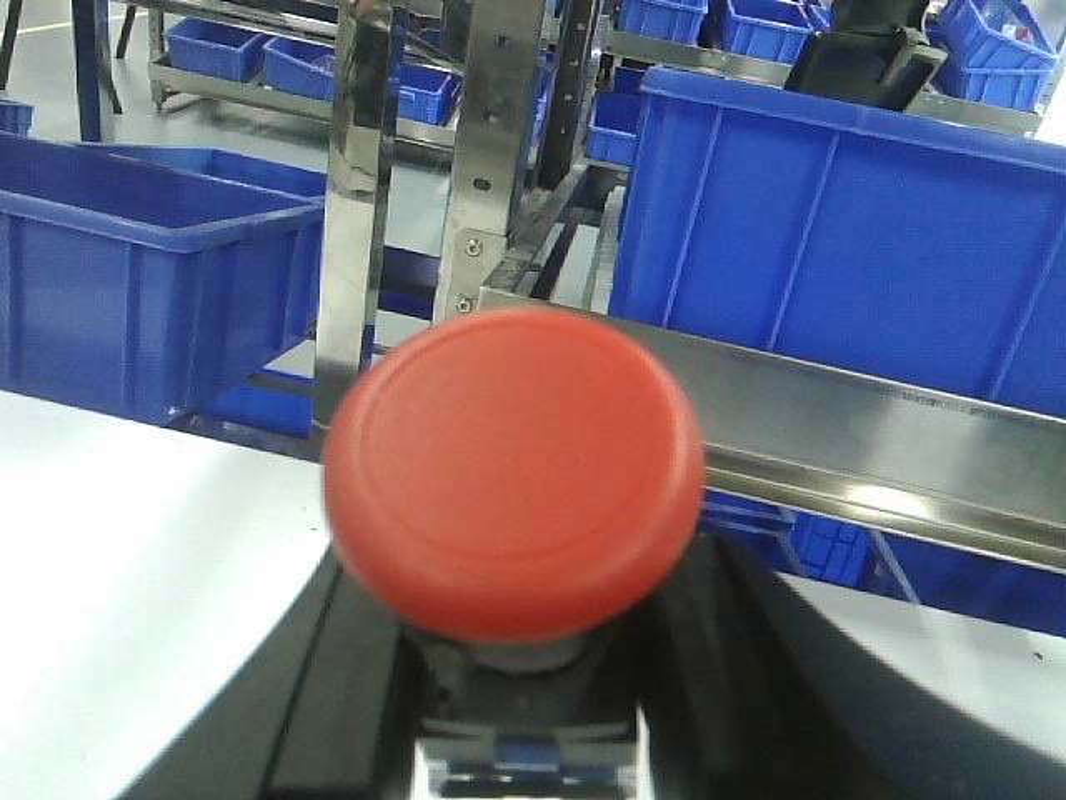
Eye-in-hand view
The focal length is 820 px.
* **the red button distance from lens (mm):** 76
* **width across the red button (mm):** 36
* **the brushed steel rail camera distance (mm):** 507
